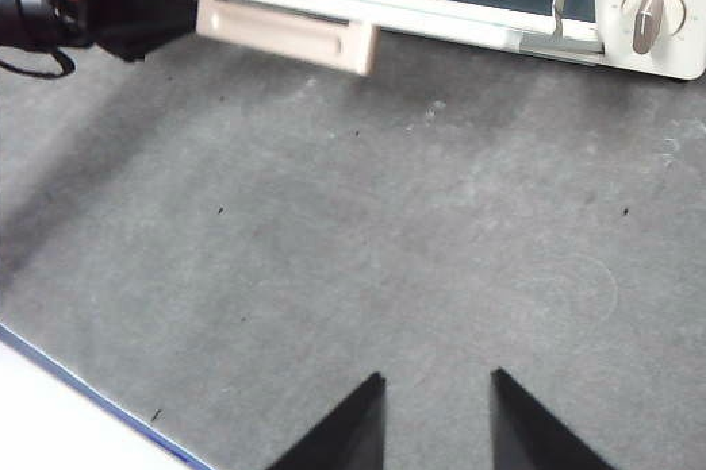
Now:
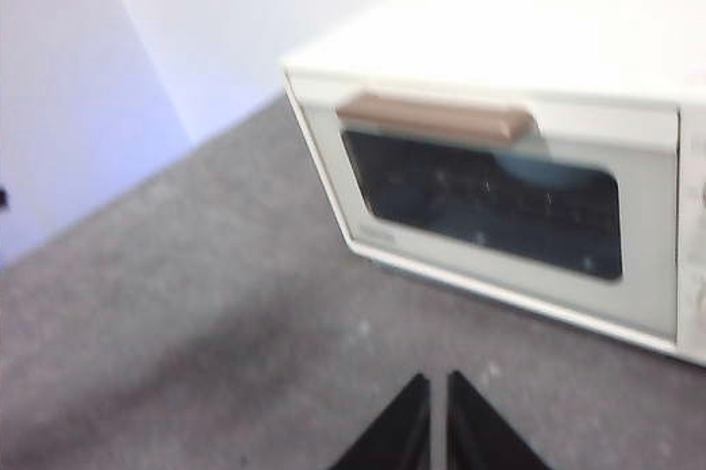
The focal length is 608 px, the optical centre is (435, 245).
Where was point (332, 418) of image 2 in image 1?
[295, 165]
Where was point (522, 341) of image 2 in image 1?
[464, 73]
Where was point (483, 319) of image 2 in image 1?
[425, 57]
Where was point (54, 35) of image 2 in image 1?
out of view
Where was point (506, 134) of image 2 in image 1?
out of view
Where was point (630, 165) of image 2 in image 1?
out of view
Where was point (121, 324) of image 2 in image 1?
[67, 107]
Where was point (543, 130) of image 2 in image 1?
out of view
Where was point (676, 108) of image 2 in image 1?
out of view
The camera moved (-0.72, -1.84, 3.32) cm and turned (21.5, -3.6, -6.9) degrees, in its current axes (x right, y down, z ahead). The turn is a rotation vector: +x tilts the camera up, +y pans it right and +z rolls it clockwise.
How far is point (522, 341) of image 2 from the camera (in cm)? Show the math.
Same point in image 1: (464, 73)
Lens distortion: small
Without the rotation = (464, 73) rotated by (-21.5, 3.6, 6.9) degrees = (508, 312)
Disparity in y = 312 − 341 = -29 px
Pixels from centre = 312 − 245 = 67 px
Depth = (focal length × move down − pixels from centre × move ahead) ÷ disparity = (608 × (-1.84) − 67 × 3.32) ÷ (-29) = (-1118.72 − 222.44) ÷ (-29) = -1341.16 ÷ (-29) = 46.2 cm
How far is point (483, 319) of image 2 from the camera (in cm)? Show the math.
Same point in image 1: (425, 57)
Lens distortion: small
Without the rotation = (425, 57) rotated by (-21.5, 3.6, 6.9) degrees = (471, 293)
Disparity in y = 293 − 319 = -26 px
Pixels from centre = 293 − 245 = 48 px
Depth = (focal length × move down − pixels from centre × move ahead) ÷ disparity = (608 × (-1.84) − 48 × 3.32) ÷ (-26) = (-1118.72 − 159.36) ÷ (-26) = -1278.08 ÷ (-26) = 49.2 cm
